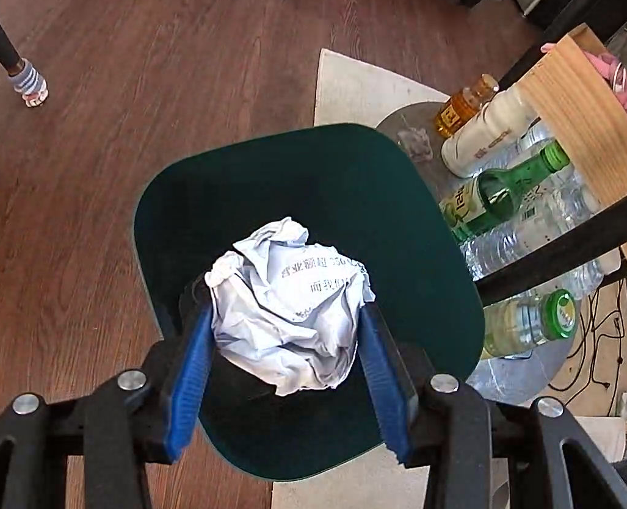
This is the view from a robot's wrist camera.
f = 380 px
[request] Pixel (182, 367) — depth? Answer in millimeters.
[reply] 84 mm.
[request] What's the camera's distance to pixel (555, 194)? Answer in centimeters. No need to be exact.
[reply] Depth: 34 cm.
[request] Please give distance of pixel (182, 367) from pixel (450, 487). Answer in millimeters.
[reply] It's about 65 mm.
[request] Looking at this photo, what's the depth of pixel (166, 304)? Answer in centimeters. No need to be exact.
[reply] The camera is 22 cm from pixel (166, 304).
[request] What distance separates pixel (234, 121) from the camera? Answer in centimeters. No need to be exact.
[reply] Approximately 58 cm.
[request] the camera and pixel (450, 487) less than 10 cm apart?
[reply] yes
